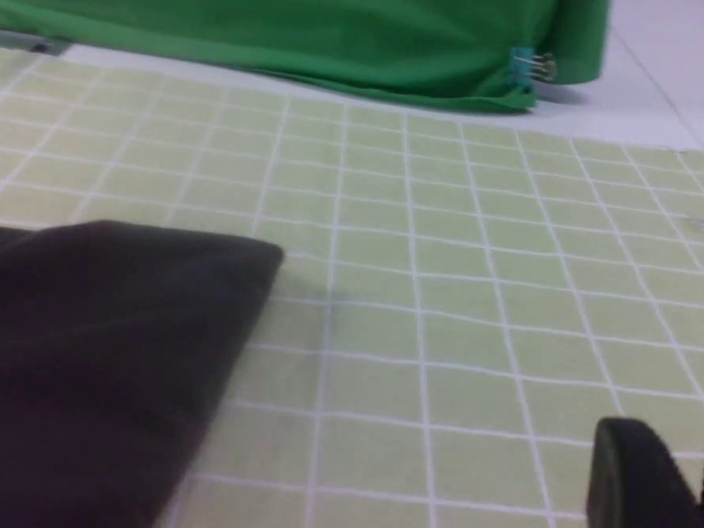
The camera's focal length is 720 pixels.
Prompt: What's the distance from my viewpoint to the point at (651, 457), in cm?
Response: About 9.3 cm

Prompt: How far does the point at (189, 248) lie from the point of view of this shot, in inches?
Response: About 14.0 in

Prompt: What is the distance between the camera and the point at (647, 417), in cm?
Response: About 34.0 cm

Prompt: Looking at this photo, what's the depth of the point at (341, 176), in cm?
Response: About 50.5 cm

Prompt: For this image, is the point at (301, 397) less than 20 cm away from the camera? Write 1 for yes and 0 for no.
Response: 0

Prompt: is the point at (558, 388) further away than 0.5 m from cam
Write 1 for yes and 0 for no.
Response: 0

